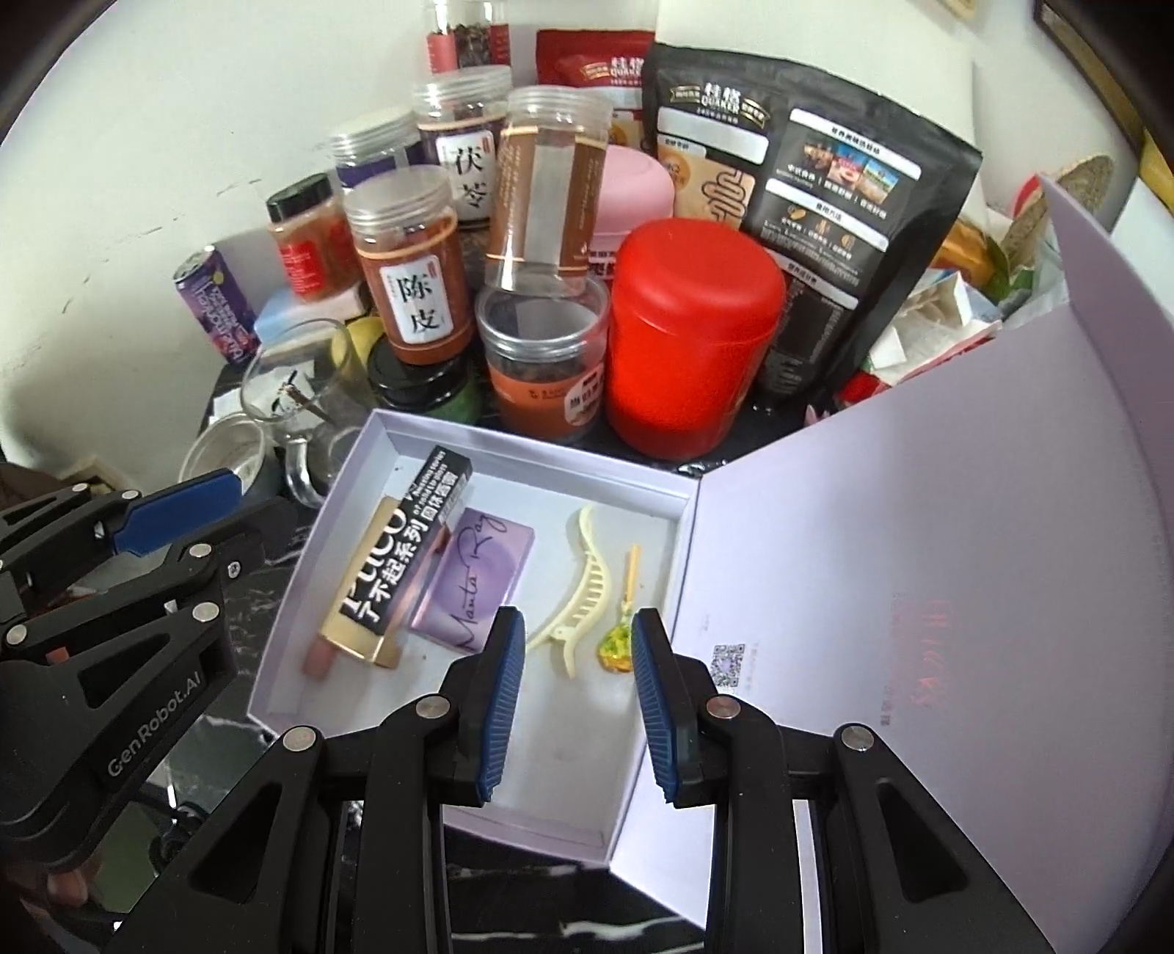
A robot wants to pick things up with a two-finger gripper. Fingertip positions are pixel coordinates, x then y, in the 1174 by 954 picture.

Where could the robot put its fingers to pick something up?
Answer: [[560, 582], [624, 603]]

